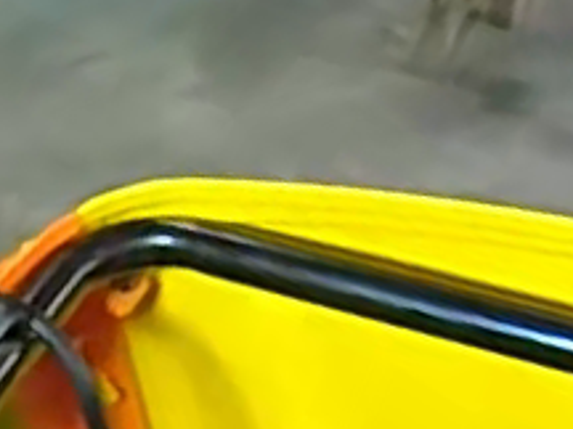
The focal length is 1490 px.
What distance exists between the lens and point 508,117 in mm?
1782

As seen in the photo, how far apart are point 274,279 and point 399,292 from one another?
0.137ft

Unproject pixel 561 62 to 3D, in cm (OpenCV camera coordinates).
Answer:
(36.7, -20.3, 197.1)

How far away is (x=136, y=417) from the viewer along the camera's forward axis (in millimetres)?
607

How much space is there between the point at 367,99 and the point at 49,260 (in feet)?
4.273

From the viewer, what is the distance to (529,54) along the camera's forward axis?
1.961 metres

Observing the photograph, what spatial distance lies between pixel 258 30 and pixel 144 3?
158 mm

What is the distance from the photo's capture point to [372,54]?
1.874 m

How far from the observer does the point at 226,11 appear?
1.955 meters

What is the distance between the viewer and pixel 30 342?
1.587 feet

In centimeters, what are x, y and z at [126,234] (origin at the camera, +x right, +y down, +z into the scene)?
(-5.5, 0.7, 51.5)

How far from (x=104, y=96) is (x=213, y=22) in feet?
0.710

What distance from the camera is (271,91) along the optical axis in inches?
70.59

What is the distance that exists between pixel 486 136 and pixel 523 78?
0.697 ft

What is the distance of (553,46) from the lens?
1.990 meters

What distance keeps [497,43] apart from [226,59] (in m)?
0.364

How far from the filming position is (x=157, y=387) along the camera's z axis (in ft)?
2.088

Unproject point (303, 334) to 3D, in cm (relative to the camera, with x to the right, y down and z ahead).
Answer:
(0.7, 5.0, 62.7)
